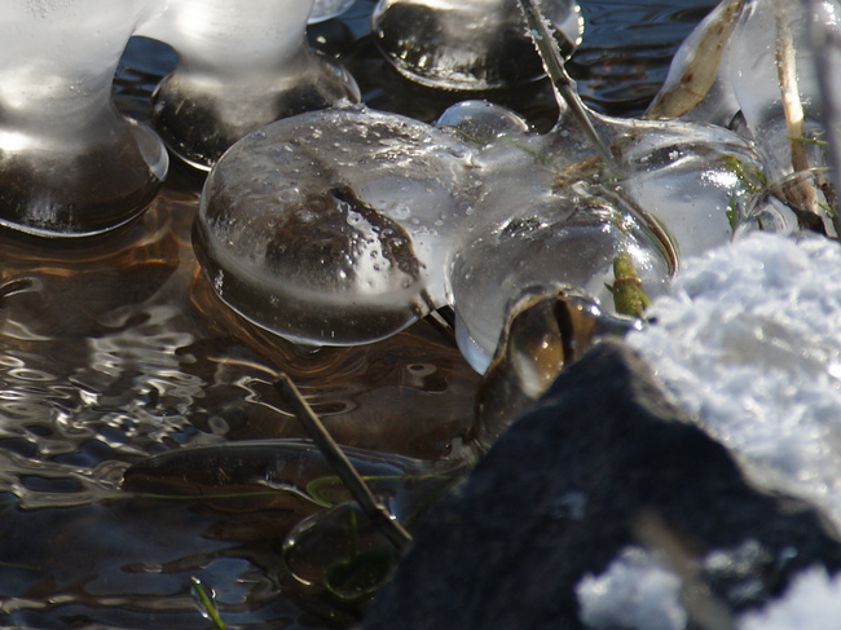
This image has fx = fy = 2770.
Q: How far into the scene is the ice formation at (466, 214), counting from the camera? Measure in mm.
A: 447 millimeters.
